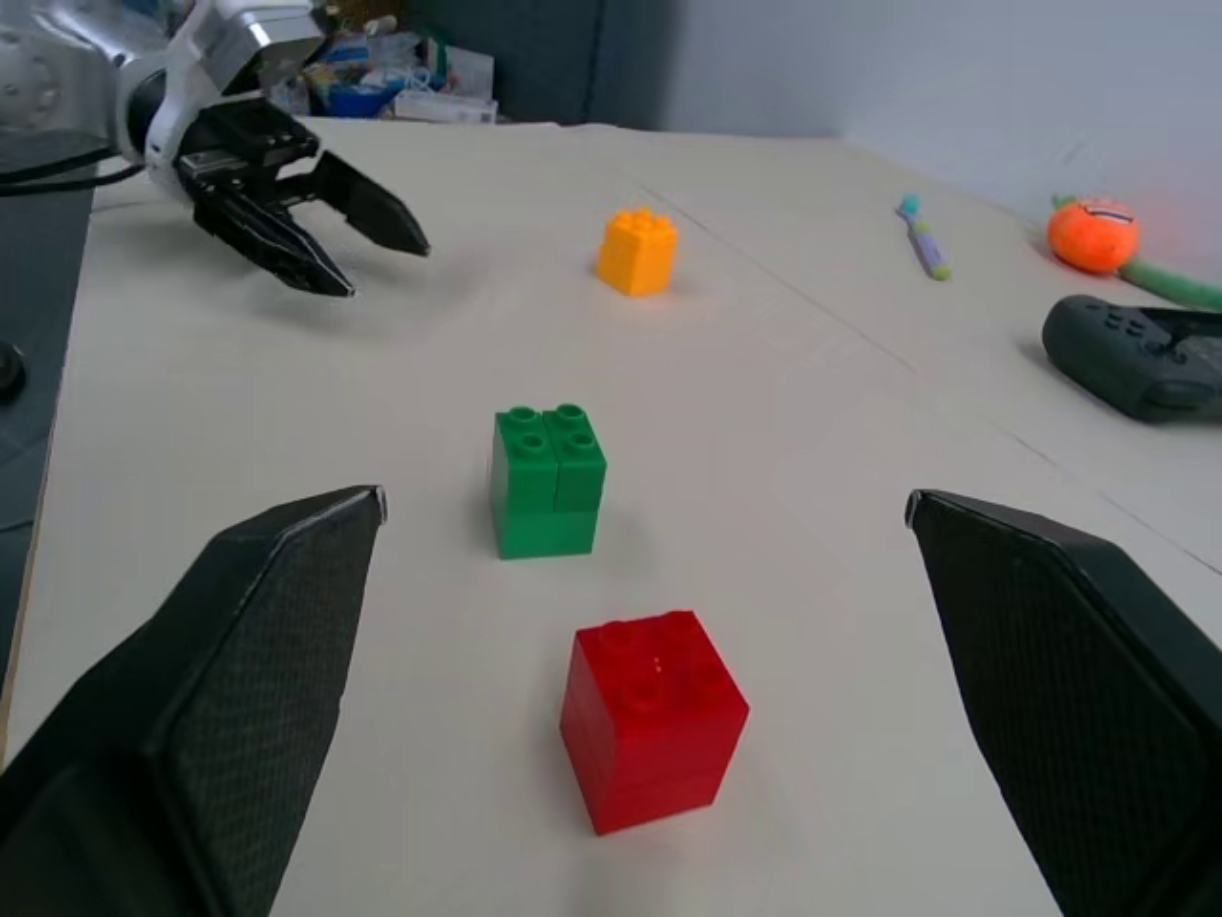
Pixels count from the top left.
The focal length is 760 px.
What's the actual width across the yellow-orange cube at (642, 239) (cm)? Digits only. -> 4.2
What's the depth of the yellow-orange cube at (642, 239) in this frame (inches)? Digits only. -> 16.8
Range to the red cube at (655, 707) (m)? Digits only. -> 0.165
